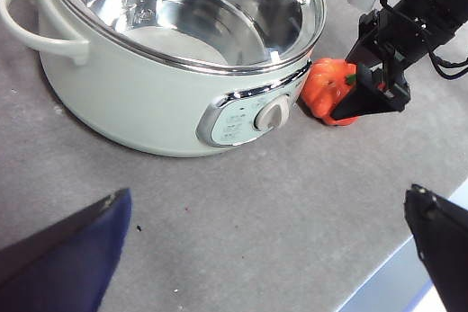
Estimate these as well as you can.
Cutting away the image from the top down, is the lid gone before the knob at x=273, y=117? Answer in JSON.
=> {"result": "yes"}
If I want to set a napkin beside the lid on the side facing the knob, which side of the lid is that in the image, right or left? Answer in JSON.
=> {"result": "right"}
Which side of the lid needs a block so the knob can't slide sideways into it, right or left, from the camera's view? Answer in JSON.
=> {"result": "right"}
